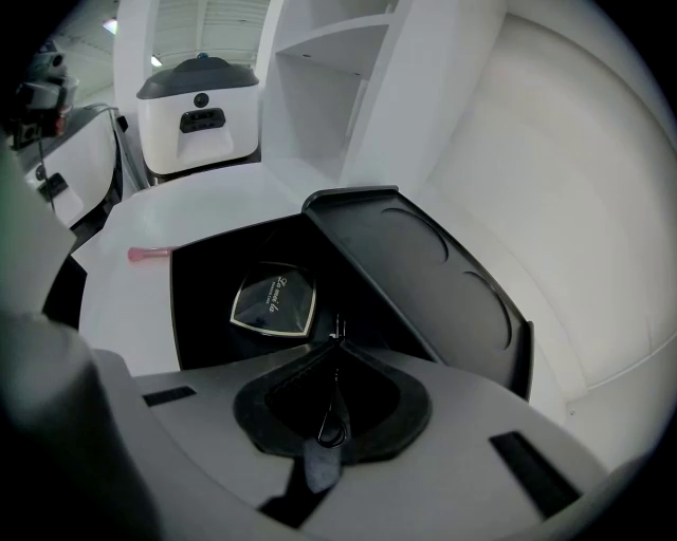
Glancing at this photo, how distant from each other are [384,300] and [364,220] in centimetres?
7.7

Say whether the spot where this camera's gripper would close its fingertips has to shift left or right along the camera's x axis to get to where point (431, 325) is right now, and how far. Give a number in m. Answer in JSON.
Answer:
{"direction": "right", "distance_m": 0.066}

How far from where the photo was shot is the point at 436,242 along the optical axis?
0.151 meters

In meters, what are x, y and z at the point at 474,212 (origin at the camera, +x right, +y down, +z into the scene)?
(0.256, -0.101, 0.242)

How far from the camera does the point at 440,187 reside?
0.272m

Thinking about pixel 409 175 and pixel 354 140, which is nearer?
pixel 354 140

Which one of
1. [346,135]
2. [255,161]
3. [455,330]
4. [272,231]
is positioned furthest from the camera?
[255,161]

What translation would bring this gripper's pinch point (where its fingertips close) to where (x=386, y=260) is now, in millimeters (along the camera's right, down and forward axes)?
(42, -57, 10)

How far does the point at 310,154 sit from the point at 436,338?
0.460 meters

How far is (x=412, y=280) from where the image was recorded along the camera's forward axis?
0.111 m

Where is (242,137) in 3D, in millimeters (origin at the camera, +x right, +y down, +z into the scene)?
(-396, -530, 494)

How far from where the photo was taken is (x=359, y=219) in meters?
0.139

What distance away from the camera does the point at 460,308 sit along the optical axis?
0.347 feet

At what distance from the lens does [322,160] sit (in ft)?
1.237

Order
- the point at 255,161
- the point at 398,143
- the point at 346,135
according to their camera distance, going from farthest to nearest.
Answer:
the point at 255,161 → the point at 346,135 → the point at 398,143

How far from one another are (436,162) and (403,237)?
242mm

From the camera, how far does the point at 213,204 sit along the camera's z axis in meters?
0.202

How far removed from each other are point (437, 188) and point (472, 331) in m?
0.294

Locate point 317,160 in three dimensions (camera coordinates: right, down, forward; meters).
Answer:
(-0.055, -0.278, 0.371)

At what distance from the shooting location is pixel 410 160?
0.643 feet

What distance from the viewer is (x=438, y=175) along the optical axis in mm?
266

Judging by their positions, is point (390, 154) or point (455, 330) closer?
point (455, 330)

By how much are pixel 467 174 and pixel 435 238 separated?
0.206 metres

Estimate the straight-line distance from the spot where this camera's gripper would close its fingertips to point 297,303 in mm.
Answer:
39

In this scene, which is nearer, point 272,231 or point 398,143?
point 272,231

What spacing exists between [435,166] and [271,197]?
1.026 ft
